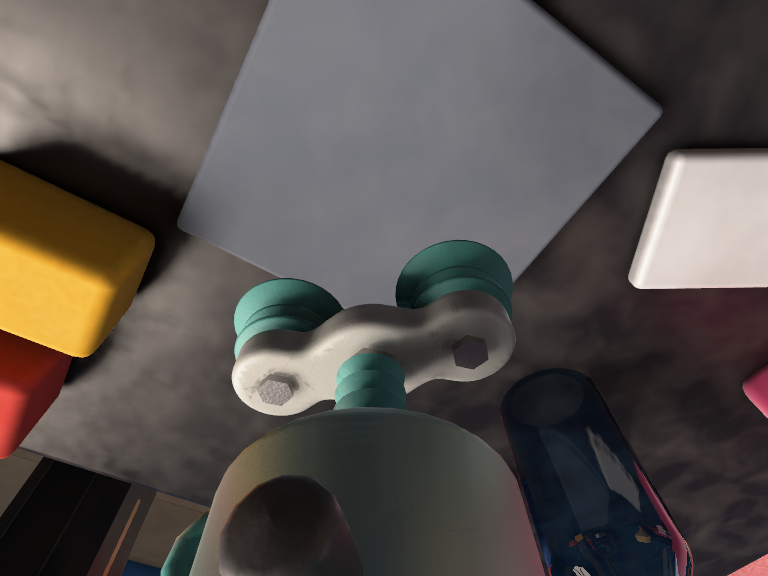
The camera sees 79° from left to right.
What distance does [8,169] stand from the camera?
0.747ft

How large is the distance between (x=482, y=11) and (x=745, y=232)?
18.4 cm

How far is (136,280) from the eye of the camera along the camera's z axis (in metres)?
0.251

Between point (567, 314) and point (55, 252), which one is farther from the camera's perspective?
point (567, 314)

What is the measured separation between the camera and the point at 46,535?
2.329ft

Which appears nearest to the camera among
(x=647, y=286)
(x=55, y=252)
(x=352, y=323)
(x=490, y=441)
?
(x=352, y=323)

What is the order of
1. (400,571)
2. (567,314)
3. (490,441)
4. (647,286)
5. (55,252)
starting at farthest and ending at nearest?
1. (490,441)
2. (567,314)
3. (647,286)
4. (55,252)
5. (400,571)

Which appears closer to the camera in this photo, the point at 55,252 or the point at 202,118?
the point at 55,252

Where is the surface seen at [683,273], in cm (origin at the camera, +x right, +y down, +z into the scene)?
(17.0, -0.8, 26.4)

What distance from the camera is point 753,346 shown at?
1.023 ft

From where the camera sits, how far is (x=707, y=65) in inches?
8.65

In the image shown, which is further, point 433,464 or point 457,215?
point 457,215

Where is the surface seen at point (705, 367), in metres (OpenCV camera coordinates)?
(0.222, 0.055, 0.321)

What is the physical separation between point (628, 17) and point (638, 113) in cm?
4.2

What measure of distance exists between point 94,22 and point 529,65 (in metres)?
0.193

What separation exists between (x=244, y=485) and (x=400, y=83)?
192 millimetres

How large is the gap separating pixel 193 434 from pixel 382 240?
21.4cm

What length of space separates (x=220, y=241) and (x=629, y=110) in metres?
0.215

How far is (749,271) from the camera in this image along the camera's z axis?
0.867 feet

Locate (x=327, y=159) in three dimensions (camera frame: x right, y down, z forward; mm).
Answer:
(-28, -63, 229)

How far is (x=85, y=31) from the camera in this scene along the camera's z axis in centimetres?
20.6

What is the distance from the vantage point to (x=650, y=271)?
263mm

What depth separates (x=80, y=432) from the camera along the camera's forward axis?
0.340 m
